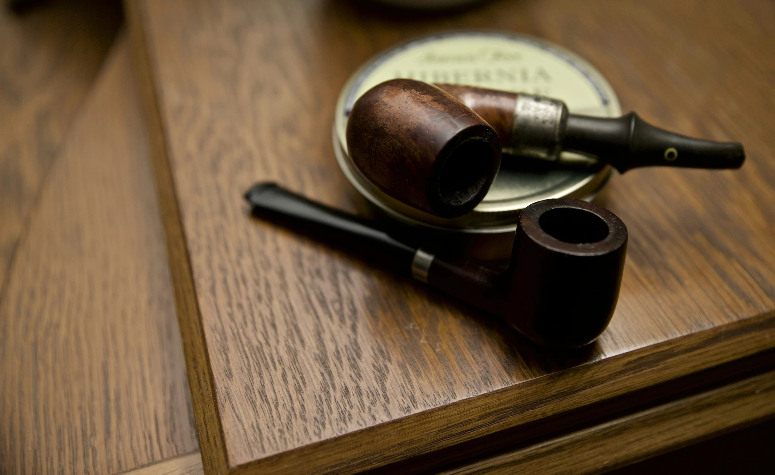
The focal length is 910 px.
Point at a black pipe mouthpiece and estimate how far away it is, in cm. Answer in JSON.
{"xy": [645, 145], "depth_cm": 30.9}
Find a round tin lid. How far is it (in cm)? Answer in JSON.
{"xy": [489, 73], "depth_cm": 37.9}
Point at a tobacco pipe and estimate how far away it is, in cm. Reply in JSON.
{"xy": [515, 288], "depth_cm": 27.4}
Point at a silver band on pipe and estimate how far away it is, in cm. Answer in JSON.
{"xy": [538, 127], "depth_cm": 31.1}
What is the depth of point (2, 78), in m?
0.509
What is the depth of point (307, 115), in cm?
39.1
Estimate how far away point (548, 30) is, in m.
0.439
